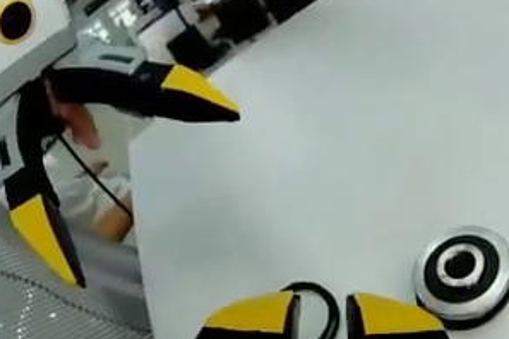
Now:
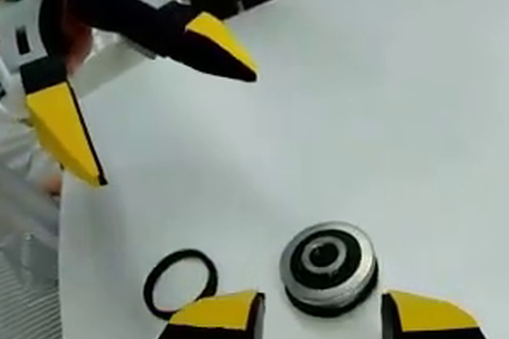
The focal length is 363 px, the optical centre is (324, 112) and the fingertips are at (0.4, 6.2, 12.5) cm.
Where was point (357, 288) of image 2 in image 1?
[497, 297]
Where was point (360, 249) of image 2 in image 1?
[498, 254]
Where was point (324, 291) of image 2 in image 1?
[465, 304]
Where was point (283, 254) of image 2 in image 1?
[414, 268]
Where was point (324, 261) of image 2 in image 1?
[461, 271]
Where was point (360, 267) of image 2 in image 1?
[500, 275]
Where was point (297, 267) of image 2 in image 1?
[432, 281]
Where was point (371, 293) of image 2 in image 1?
[508, 300]
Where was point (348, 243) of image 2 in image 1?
[485, 250]
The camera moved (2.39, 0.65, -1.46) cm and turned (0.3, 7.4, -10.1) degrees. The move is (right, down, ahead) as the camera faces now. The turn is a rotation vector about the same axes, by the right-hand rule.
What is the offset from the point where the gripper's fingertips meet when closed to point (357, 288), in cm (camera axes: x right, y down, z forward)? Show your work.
Match in image 1: (497, 297)
Lens distortion: too large to triangulate
Estimated depth ≈ 13.2 cm
Right of the camera ≈ 1.3 cm
Down from the camera ≈ 7.0 cm
From the fingertips = (right, down, depth) - fingertips = (1.3, 7.0, 13.2) - (0.4, 6.2, 12.5) = (0.9, 0.8, 0.7) cm
If I closed now, would that point be between the fingertips? maybe
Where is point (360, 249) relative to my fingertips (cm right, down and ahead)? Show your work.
Match in image 1: (498, 254)
Lens distortion: too large to triangulate
Estimated depth ≈ 14.3 cm
Right of the camera ≈ 1.5 cm
Down from the camera ≈ 5.7 cm
From the fingertips = (right, down, depth) - fingertips = (1.5, 5.7, 14.3) - (0.4, 6.2, 12.5) = (1.1, -0.5, 1.8) cm
If I closed now, would that point be between the fingertips? no
